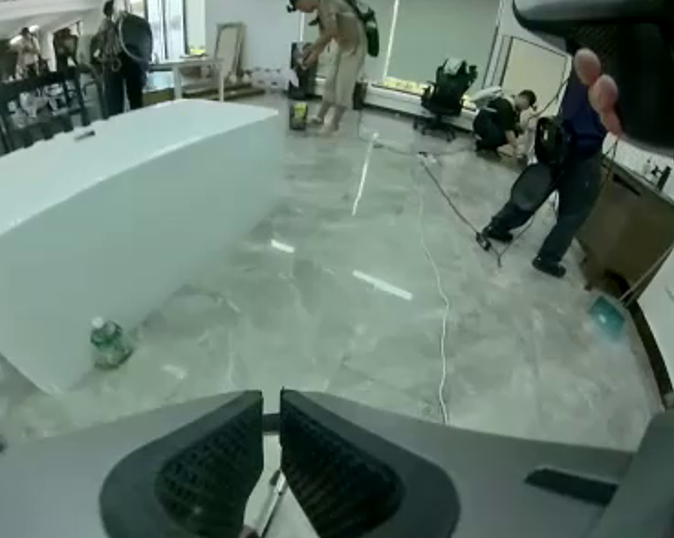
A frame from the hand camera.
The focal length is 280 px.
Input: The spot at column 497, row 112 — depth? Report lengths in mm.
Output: Around 3288 millimetres.
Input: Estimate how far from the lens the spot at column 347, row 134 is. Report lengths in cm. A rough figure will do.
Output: Around 306 centimetres.
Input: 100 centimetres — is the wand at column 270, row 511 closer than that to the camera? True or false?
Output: True.
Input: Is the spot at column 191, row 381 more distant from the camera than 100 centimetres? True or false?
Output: False.
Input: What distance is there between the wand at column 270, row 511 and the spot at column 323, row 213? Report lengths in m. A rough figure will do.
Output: Around 1.46 metres.
